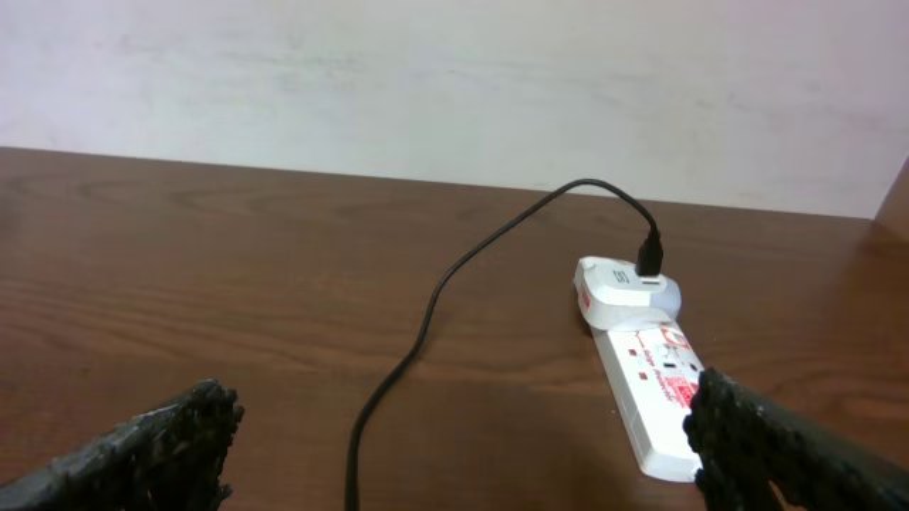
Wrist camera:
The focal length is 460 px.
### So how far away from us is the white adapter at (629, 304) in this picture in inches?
12.8 inches

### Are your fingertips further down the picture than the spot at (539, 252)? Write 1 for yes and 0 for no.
1

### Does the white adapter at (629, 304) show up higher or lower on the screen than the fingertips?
higher

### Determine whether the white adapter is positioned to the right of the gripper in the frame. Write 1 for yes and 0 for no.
1

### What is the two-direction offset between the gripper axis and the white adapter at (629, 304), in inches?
4.9 inches to the right, 3.8 inches down

